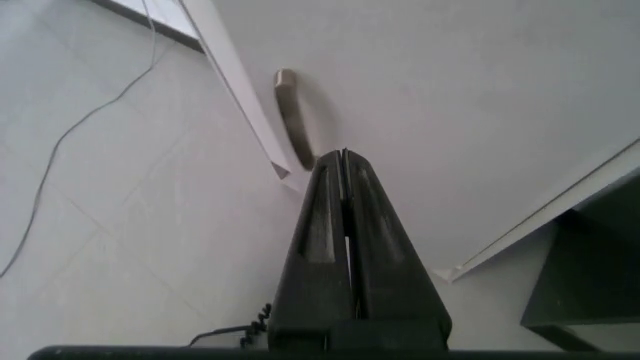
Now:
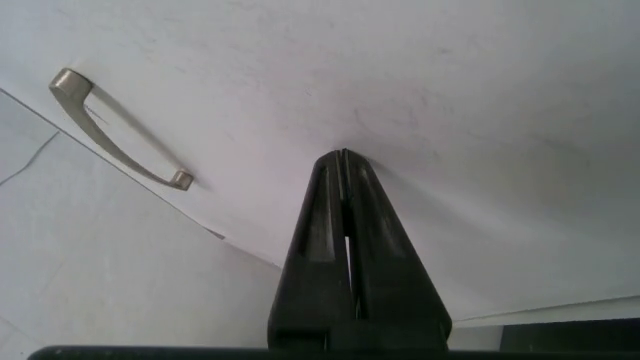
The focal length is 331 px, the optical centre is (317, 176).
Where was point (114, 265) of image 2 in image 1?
[185, 188]
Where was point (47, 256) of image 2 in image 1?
[130, 173]
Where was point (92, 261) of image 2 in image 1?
[167, 183]
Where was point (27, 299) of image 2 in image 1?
[111, 206]
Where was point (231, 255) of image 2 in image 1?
[288, 194]
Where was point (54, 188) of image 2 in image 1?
[140, 118]
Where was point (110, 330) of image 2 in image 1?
[176, 241]
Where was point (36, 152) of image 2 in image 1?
[128, 86]
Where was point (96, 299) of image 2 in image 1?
[167, 214]
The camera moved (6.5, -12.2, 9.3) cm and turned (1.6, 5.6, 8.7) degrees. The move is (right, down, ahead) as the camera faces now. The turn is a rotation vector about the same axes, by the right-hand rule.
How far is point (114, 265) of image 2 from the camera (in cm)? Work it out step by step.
Match in image 1: (185, 188)
Lens distortion: small
Corrected for the turn = (185, 188) rotated by (-1.6, -5.6, -8.7) degrees = (150, 221)
Parallax in y = 221 − 265 = -44 px
Pixels from centre = 221 − 176 = 45 px
Depth = (focal length × move down − pixels from centre × move ahead) ÷ parallax = (331 × (-12.2) − 45 × 9.3) ÷ (-44) = (-4038.2 − 418.5) ÷ (-44) = -4456.7 ÷ (-44) = 101.3 cm
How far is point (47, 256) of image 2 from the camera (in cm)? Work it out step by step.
Match in image 1: (130, 173)
Lens distortion: small
Corrected for the turn = (130, 173) rotated by (-1.6, -5.6, -8.7) degrees = (87, 215)
Parallax in y = 215 − 256 = -41 px
Pixels from centre = 215 − 176 = 39 px
Depth = (focal length × move down − pixels from centre × move ahead) ÷ parallax = (331 × (-12.2) − 39 × 9.3) ÷ (-41) = (-4038.2 − 362.7) ÷ (-41) = -4400.9 ÷ (-41) = 107.3 cm
